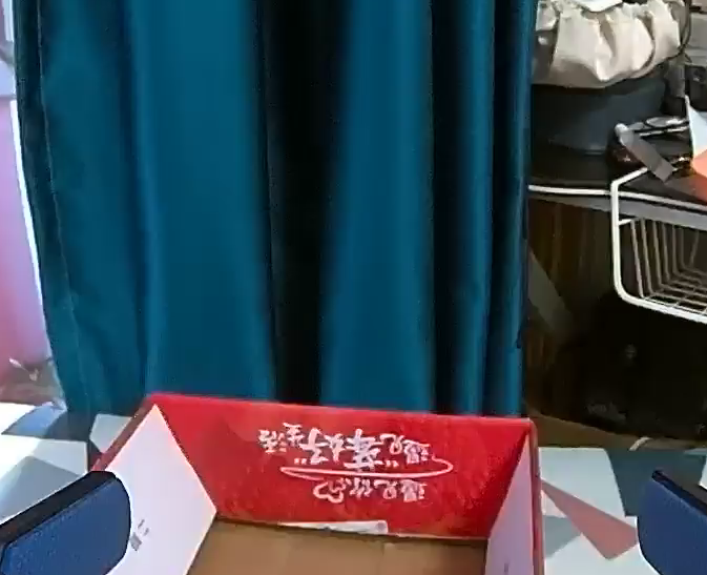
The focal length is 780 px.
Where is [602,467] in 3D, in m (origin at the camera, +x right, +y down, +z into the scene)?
(0.237, 0.172, 0.710)

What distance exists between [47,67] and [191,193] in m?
0.173

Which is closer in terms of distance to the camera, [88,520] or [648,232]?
[88,520]

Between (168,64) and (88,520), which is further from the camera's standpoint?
(168,64)

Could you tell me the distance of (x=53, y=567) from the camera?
0.099m

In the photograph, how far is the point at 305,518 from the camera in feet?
2.038

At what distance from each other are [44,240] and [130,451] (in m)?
0.257

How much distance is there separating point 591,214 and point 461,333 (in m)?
0.507

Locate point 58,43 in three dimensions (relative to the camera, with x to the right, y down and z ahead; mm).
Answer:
(-255, -209, 620)

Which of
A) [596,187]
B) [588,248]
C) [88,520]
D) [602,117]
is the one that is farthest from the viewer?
[588,248]

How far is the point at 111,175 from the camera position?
0.686 m

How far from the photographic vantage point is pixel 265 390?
795 millimetres

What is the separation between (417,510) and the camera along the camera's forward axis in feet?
1.969

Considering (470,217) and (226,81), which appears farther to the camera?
(470,217)

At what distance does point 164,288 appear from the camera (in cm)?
73.2

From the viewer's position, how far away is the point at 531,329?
110.9 centimetres

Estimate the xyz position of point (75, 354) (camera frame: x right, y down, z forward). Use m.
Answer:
(-0.299, 0.072, 0.804)

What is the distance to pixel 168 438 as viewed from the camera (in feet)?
2.010

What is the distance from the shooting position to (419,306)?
2.421ft

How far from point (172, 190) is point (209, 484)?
255 mm

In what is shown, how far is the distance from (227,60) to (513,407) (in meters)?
0.476

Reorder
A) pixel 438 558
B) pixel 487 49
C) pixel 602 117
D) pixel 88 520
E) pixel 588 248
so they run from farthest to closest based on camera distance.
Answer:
pixel 588 248
pixel 602 117
pixel 487 49
pixel 438 558
pixel 88 520

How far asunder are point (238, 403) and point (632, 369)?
640mm
